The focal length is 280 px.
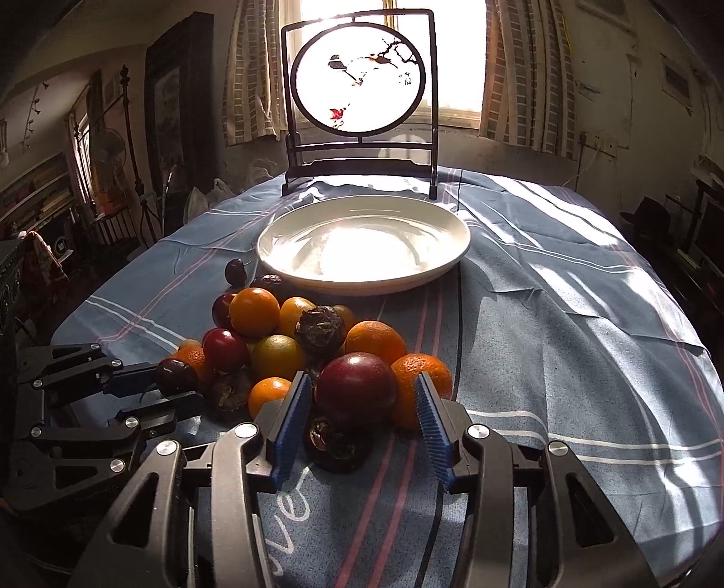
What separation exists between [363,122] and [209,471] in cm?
66.2

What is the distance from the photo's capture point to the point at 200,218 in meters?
0.492

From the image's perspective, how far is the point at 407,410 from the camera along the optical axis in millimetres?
143

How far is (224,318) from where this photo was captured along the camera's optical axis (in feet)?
0.704

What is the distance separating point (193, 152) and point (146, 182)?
1.994 feet

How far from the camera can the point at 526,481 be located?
0.062 m

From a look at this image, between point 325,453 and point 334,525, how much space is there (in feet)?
0.131

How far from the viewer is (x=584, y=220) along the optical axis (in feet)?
1.439

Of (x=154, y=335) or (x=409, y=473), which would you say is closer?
(x=409, y=473)

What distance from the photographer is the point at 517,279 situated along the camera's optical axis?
0.860ft

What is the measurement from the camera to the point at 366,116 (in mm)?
519

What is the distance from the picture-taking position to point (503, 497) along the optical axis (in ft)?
0.163

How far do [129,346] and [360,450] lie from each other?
265mm

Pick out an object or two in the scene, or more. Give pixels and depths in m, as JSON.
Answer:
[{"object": "large dark red plum", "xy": [355, 384], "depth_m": 0.126}, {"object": "black stand", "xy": [362, 90], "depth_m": 0.481}, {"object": "plate", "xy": [362, 244], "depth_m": 0.346}]

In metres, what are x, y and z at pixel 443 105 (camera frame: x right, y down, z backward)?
(0.367, -0.942, -1.009)

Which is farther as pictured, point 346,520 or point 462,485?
point 346,520

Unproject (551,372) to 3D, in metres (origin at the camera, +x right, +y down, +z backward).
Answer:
(0.148, 0.051, -0.181)

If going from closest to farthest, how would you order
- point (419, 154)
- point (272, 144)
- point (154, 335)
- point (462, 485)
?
point (462, 485) < point (154, 335) < point (419, 154) < point (272, 144)
